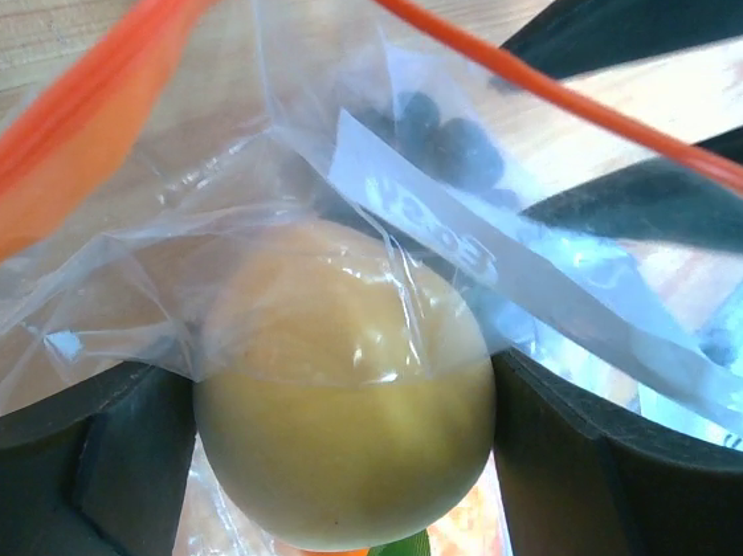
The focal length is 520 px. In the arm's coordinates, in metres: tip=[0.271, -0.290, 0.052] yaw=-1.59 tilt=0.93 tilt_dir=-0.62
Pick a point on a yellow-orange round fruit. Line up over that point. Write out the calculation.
Yellow-orange round fruit: at (343, 395)
Going straight down, the gripper lands at: (346, 342)
Error right in the image ≈ -0.027 m
Error up in the image ≈ 0.001 m
Image right, in the arm's axes = (cos(yaw), sin(yaw)) = (cos(-1.59), sin(-1.59)) = (-0.019, -1.000)
Image up, in the arm's axes = (-sin(yaw), cos(yaw)) = (1.000, -0.019)
Move = error right · image right + error up · image up = -0.027 · (-0.019, -1.000) + 0.001 · (1.000, -0.019) = (0.002, 0.027) m
New position = tip + move = (0.271, -0.290) + (0.002, 0.027) = (0.273, -0.263) m
Distance to move = √(0.002² + 0.027²) = 0.027 m
Lined up before the move (within 0.02 m)? 0.027 ≥ 0.02, so no
